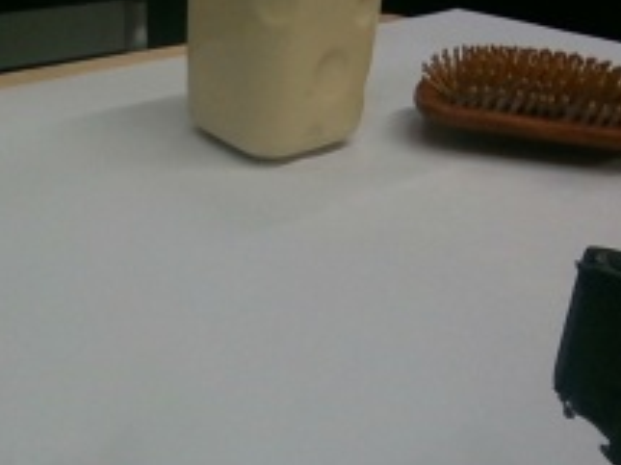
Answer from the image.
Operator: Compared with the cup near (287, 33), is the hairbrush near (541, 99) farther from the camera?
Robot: yes
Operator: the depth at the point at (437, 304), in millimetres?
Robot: around 253 millimetres
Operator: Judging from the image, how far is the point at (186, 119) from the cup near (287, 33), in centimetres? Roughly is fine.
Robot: around 11 centimetres
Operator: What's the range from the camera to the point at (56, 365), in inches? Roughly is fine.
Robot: around 8 inches
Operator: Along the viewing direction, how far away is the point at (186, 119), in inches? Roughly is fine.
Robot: around 16 inches
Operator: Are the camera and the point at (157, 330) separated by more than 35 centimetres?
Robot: no
